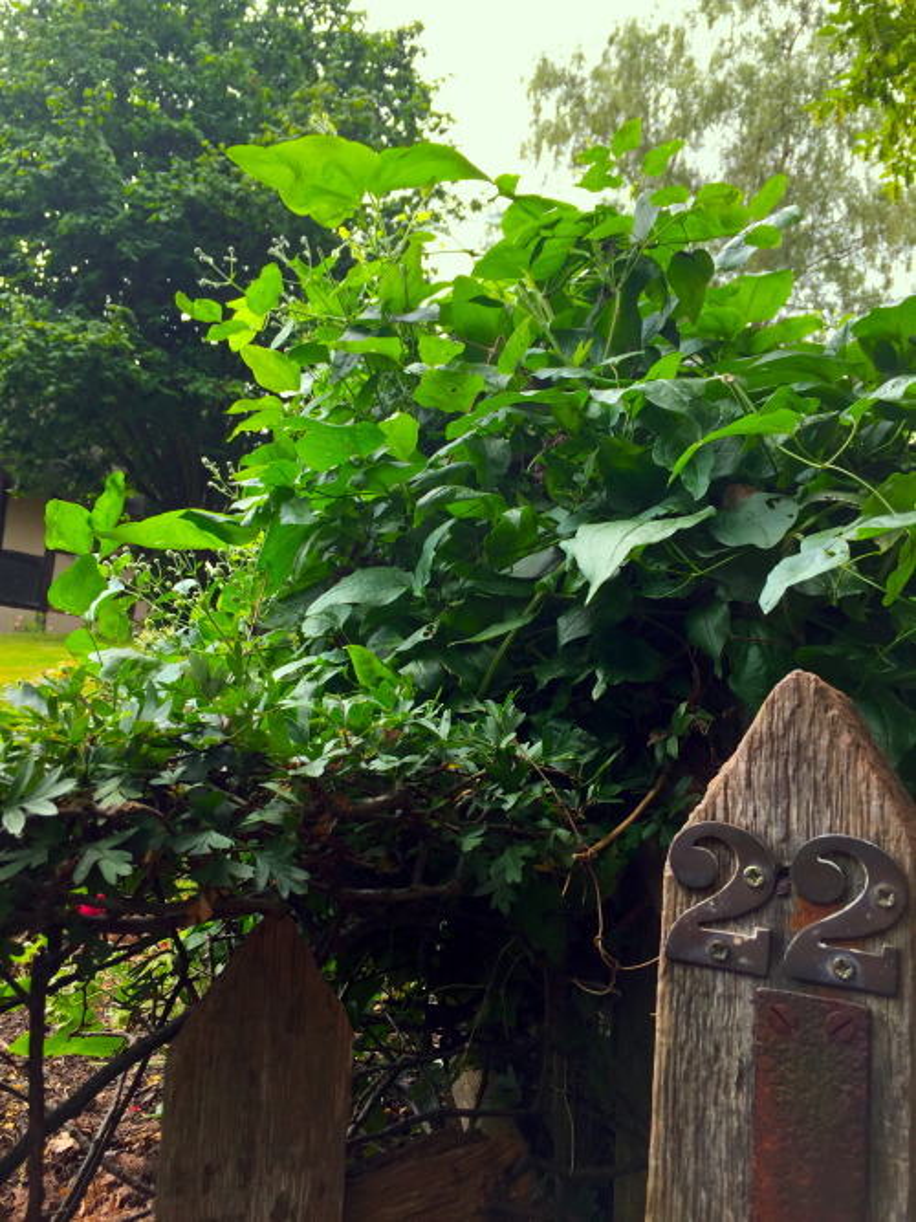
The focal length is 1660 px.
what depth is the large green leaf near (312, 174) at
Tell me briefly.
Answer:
In camera coordinates, the large green leaf near (312, 174) has a depth of 867 mm.
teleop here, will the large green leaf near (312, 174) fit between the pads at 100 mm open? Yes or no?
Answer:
Yes
